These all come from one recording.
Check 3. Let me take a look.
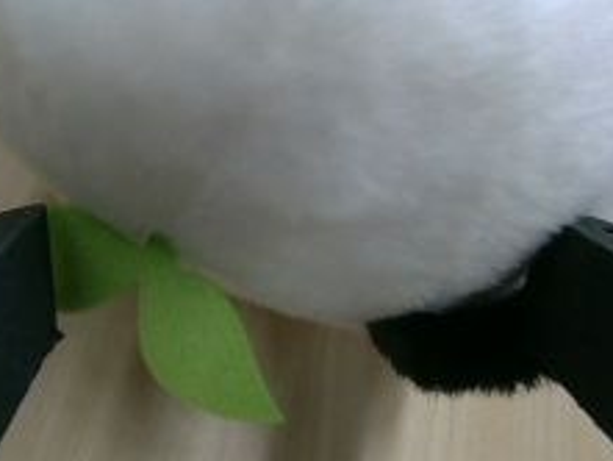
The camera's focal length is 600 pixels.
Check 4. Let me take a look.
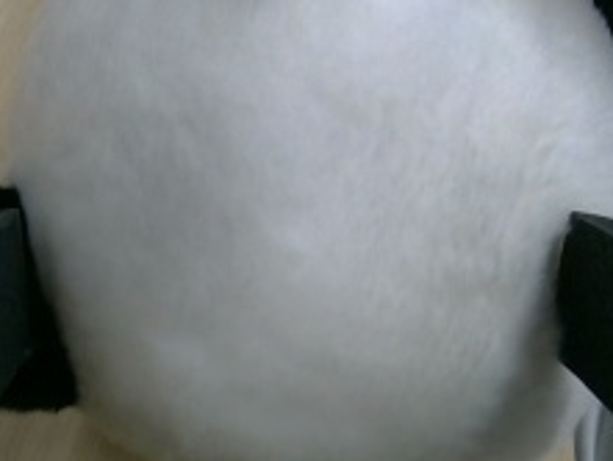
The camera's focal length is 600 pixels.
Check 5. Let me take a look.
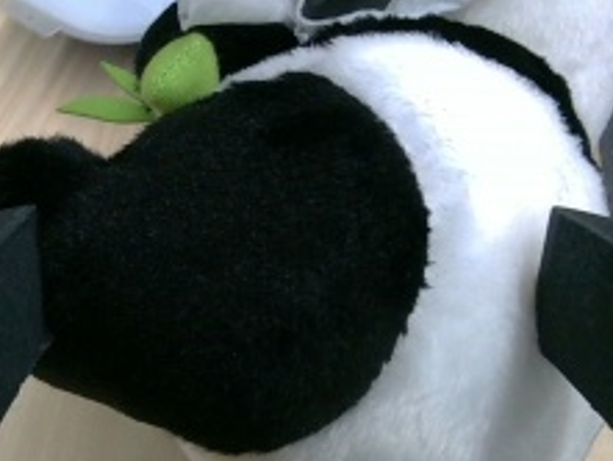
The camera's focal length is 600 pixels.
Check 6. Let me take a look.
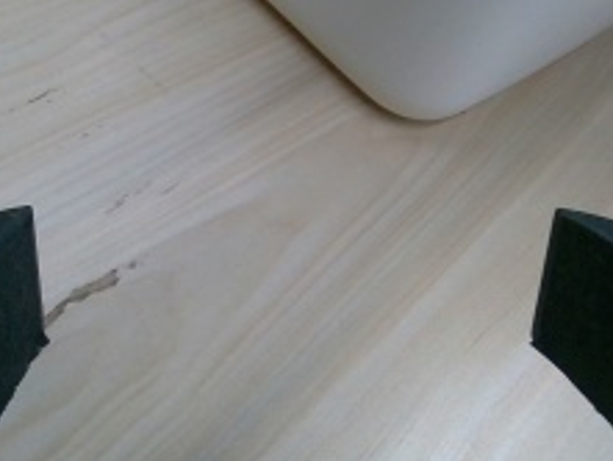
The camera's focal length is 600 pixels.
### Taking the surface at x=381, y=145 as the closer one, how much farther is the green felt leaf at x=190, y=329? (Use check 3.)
2.1 centimetres.

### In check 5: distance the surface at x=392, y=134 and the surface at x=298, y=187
2.0 centimetres.

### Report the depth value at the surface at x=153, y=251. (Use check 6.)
20.8 centimetres.

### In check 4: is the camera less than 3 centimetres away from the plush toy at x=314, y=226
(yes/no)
No.

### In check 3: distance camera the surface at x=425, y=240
8.0 centimetres.

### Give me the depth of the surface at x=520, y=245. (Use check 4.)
8.3 centimetres.

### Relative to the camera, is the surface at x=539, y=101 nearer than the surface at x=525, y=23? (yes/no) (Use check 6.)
No.

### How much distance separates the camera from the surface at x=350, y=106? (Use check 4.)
8.4 centimetres.

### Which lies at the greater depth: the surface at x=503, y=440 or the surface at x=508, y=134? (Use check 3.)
The surface at x=503, y=440.

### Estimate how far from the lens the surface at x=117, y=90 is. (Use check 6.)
24.1 centimetres.

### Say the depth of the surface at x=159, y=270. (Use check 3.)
8.9 centimetres.

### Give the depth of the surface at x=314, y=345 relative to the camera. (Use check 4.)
7.5 centimetres.

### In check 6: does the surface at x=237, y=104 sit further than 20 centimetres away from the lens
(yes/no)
Yes.

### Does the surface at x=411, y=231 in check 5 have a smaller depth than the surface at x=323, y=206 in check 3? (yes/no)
No.

